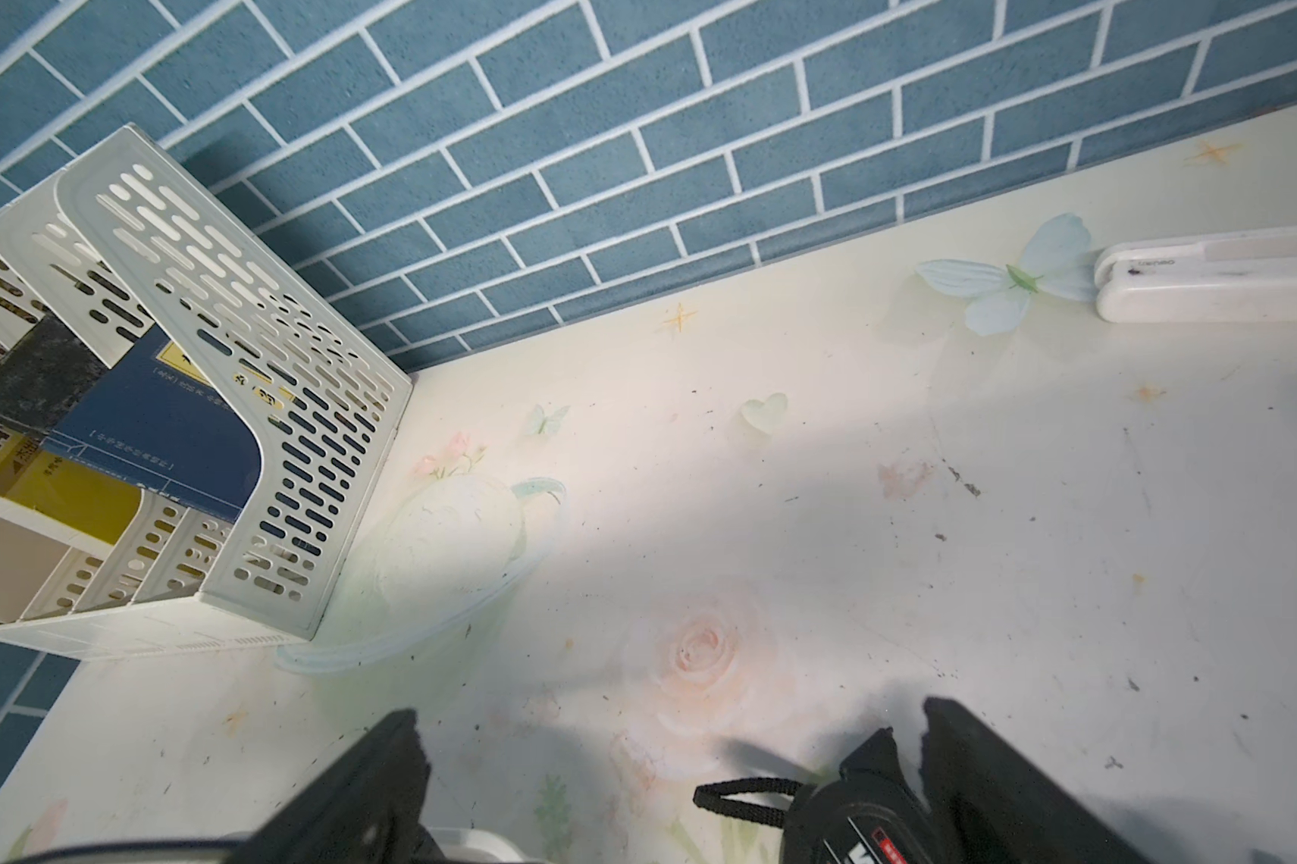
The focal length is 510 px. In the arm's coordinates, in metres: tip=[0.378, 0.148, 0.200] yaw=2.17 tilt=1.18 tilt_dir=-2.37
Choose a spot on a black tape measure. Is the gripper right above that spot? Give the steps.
Black tape measure: pixel (860, 828)
Spot straight below the gripper: (804, 808)
Offset right in the picture ≈ 0.021 m
Offset up in the picture ≈ -0.007 m
Picture right, in the arm's axes = (cos(yaw), sin(yaw)) = (cos(2.17), sin(2.17)) = (-0.564, 0.826)
Picture up, in the arm's axes = (-sin(yaw), cos(yaw)) = (-0.826, -0.564)
Move = offset right × picture right + offset up × picture up = 0.021 × (-0.564, 0.826) + (-0.007) × (-0.826, -0.564) = (-0.006, 0.021) m
Target = tip + move = (0.378, 0.148) + (-0.006, 0.021) = (0.372, 0.169) m
Distance to move = √((-0.006)² + 0.021²) = 0.022 m
Lined up (within 0.02 m)? 0.022 ≥ 0.02, so no
